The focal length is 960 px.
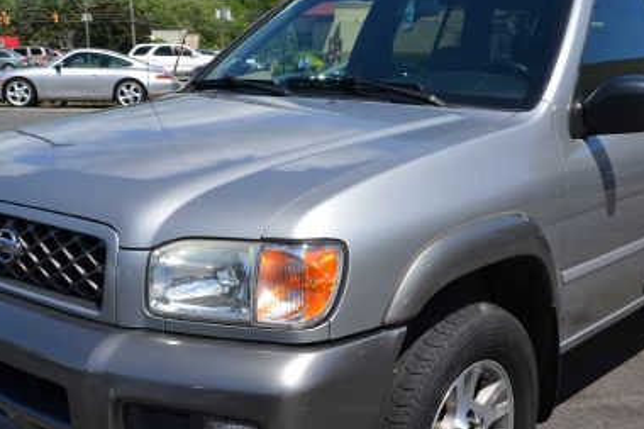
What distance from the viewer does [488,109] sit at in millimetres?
3219

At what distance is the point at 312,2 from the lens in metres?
4.24

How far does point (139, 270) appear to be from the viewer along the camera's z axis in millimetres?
2360

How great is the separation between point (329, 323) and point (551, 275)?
105 cm

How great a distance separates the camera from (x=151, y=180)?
8.36ft

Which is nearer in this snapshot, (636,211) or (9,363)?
(9,363)

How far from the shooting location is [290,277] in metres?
2.30

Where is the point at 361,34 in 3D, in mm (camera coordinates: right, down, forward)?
(161, -724, 3908)

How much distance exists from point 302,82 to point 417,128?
0.86m

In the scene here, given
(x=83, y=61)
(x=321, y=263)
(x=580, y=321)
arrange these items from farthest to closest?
(x=83, y=61)
(x=580, y=321)
(x=321, y=263)

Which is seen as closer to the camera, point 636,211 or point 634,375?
point 636,211

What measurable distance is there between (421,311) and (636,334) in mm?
3057

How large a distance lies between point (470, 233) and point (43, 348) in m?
1.17

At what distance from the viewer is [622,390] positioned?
439 centimetres

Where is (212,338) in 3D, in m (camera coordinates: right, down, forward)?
(-0.26, 0.30, 2.32)

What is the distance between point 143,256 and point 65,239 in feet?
0.99

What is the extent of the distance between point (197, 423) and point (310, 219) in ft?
1.83

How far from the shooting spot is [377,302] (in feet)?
7.82

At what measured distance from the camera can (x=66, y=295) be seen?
8.29 feet

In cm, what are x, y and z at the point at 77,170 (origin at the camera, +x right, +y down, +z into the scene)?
(-68, -12, 270)

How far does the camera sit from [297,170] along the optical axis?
2555 millimetres

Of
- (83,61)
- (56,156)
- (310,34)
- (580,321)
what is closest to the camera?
(56,156)

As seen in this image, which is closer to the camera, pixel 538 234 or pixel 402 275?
pixel 402 275
